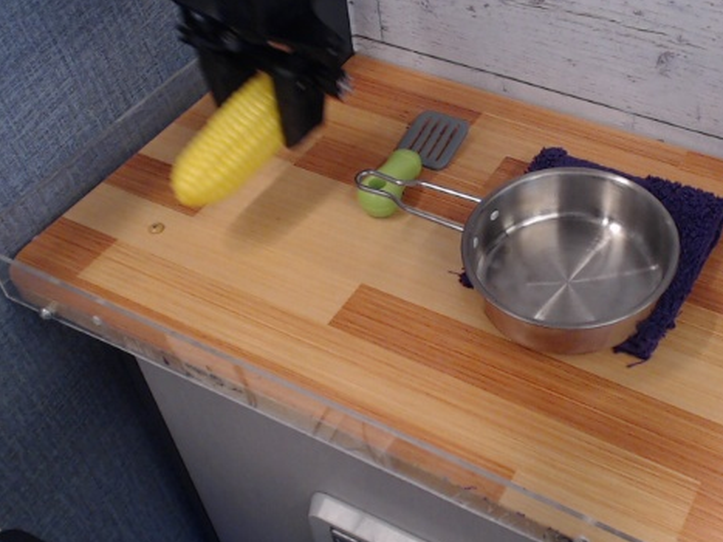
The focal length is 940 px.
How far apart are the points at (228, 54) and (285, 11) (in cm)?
4.5
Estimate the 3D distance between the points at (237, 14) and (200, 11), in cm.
2.8
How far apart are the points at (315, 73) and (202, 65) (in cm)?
6.7
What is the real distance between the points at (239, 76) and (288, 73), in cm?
5.6
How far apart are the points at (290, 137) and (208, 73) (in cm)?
5.3
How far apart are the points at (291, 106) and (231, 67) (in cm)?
4.8
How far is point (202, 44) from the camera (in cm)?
47.5
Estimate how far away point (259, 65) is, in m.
0.478
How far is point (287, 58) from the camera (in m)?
0.471
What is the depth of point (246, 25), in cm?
45.3
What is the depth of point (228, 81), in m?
0.494
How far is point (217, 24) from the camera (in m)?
0.478
